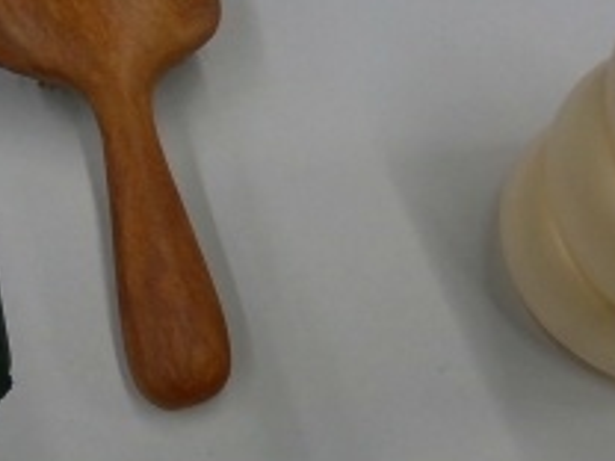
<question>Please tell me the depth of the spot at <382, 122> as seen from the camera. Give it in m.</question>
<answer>Approximately 0.253 m.</answer>
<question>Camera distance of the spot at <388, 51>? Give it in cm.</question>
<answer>Roughly 27.1 cm.</answer>
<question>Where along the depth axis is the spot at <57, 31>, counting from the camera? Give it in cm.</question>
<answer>It's about 20.2 cm away.</answer>
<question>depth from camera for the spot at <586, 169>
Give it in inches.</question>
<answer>Somewhere near 7.2 in.</answer>
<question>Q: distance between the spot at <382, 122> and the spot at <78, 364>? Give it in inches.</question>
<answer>5.6 in</answer>
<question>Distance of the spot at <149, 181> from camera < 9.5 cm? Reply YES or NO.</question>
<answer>NO</answer>
